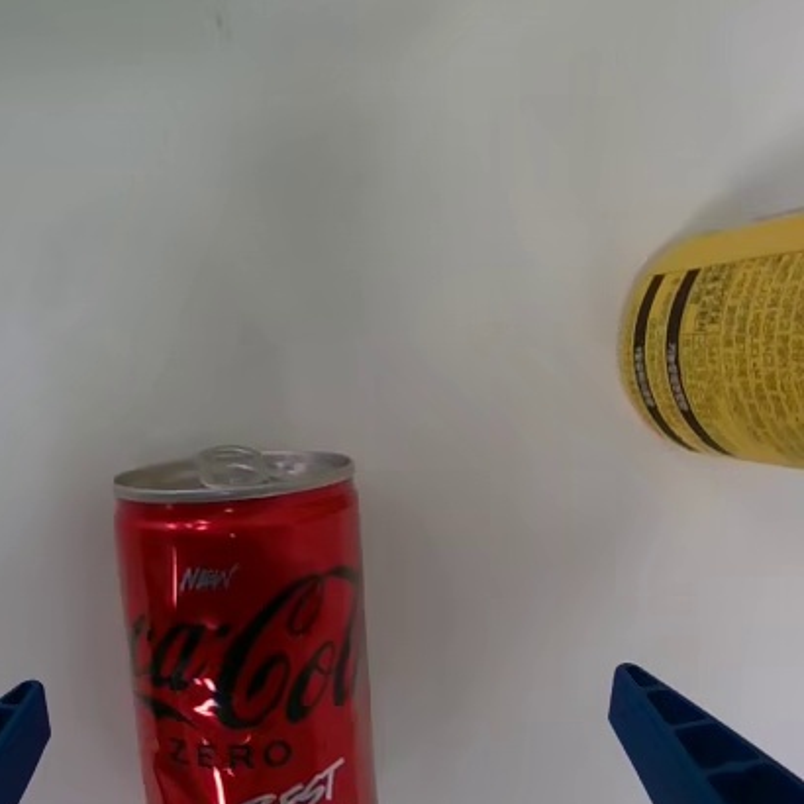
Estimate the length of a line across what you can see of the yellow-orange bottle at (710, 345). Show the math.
Actual span ≈ 5.9 cm
Endpoints: (710, 232), (710, 455)
Apparent span = 455 - 232 = 223 px
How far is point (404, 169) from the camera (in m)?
0.195
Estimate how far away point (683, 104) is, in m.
0.213
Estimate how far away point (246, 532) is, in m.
0.142
